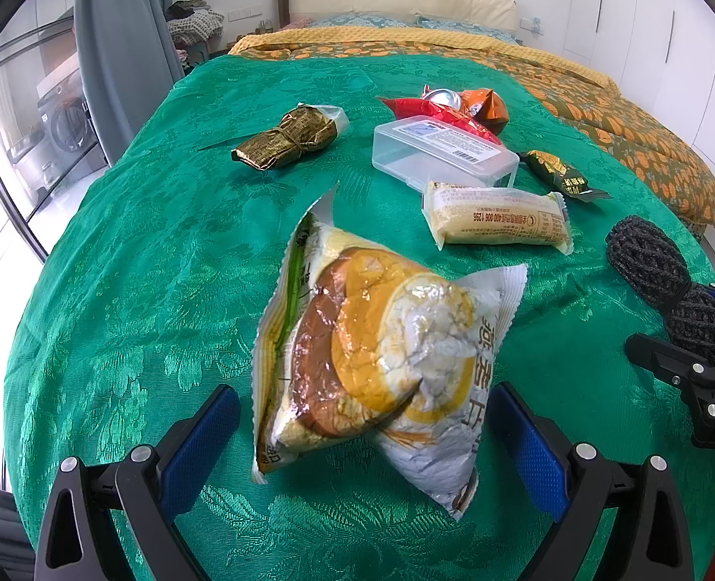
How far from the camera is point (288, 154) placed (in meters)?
0.205

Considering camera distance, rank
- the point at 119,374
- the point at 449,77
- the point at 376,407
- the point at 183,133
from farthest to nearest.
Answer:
the point at 449,77, the point at 183,133, the point at 119,374, the point at 376,407

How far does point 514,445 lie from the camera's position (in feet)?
0.264

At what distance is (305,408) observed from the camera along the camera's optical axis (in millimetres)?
69

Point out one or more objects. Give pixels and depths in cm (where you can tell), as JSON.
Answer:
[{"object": "clear plastic box", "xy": [445, 152]}, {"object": "pale yellow cake packet", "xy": [495, 217], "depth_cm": 14.1}, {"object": "green bedspread", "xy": [142, 272], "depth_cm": 15.4}, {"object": "gold-brown wrapper", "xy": [286, 140], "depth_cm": 20.7}]

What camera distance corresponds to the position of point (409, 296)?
72 millimetres

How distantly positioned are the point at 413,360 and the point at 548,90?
2.490 ft

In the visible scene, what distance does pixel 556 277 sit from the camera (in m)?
0.141

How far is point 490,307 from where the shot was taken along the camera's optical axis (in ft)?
0.279

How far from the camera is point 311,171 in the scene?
0.210m

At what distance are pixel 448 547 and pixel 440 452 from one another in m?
0.047

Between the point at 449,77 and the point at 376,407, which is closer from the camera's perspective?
the point at 376,407

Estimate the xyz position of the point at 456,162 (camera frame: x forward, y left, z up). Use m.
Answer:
(0.158, -0.056, 0.074)

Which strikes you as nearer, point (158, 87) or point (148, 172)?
point (148, 172)

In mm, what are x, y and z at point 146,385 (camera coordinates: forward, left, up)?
(110, 97, -42)

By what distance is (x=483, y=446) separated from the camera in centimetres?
9.4

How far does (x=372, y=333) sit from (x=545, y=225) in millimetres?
134

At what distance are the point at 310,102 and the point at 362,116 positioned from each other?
94mm
